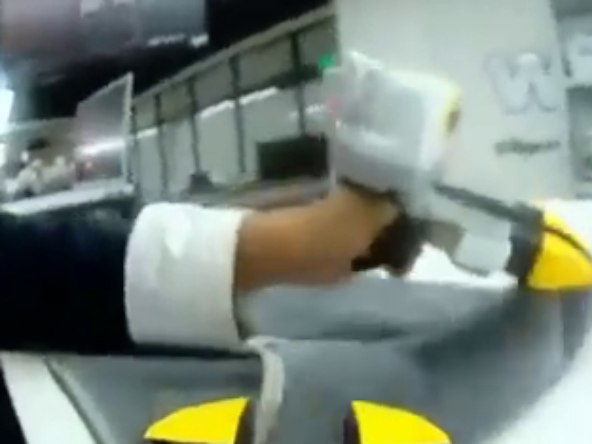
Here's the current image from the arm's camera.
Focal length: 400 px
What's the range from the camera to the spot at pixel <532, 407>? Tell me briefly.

From where the picture was taken, the spot at pixel <532, 407> is about 174 millimetres away.

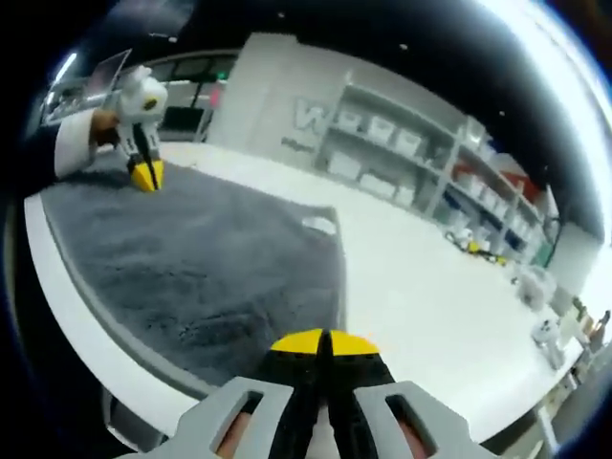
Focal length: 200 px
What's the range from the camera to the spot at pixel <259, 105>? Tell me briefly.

From where the picture was taken, the spot at pixel <259, 105> is about 2256 millimetres away.

